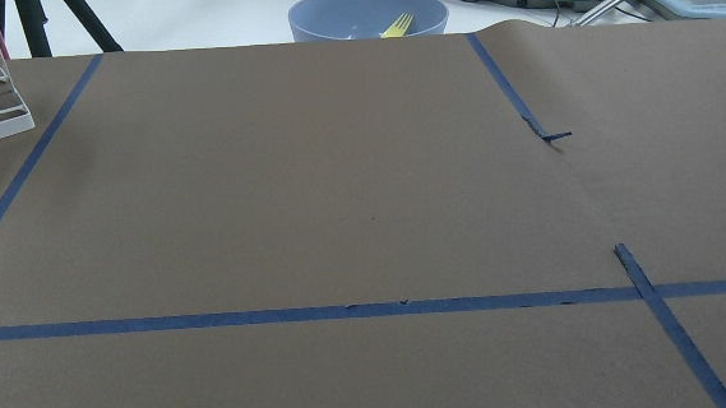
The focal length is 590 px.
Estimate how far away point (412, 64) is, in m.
0.583
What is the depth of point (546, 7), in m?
0.966
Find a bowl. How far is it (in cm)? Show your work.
Position in the image: (359, 13)
Endpoints: (288, 16), (446, 9)
Size in pixels = sqrt((446 - 288)**2 + (16 - 9)**2) = 158 px
Actual size ~ 19.6 cm
Depth = focal length * actual size / size in pixels = 590 * 19.6 / 158 = 73.2 cm
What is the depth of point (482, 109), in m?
0.506
